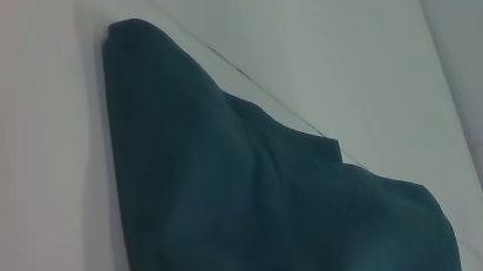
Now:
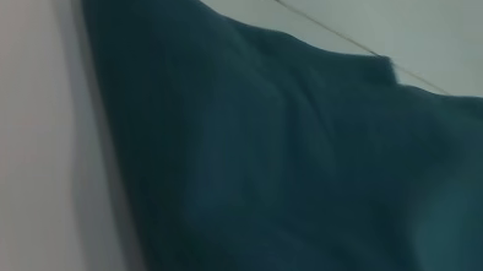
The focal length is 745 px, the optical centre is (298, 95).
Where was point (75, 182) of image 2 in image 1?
[90, 198]
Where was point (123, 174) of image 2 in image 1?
[126, 199]
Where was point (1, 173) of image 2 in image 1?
[39, 181]
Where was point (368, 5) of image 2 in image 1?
[319, 91]
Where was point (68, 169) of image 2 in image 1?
[86, 187]
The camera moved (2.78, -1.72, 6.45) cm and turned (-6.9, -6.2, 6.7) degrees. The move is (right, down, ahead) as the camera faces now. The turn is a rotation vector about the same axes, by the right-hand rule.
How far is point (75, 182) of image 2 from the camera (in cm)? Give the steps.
Match in image 1: (90, 198)
Lens distortion: small
Without the rotation = (90, 198) rotated by (6.9, 6.2, -6.7) degrees = (184, 125)
Shift in x = 184 - 75 = 109 px
Pixels from centre = 184 - 298 = -114 px
Depth = (focal length * move right - pixels from centre * move ahead) / shift = (745 * 2.78 - (-114) * 6.45) / 109 = (2071.1 - (-735.3)) / 109 = 2806.4 / 109 = 25.7 cm
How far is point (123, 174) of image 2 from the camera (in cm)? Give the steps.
Match in image 1: (126, 199)
Lens distortion: small
Without the rotation = (126, 199) rotated by (6.9, 6.2, -6.7) degrees = (218, 122)
Shift in x = 218 - 123 = 95 px
Pixels from centre = 218 - 298 = -80 px
Depth = (focal length * move right - pixels from centre * move ahead) / shift = (745 * 2.78 - (-80) * 6.45) / 95 = (2071.1 - (-516)) / 95 = 2587.1 / 95 = 27.2 cm
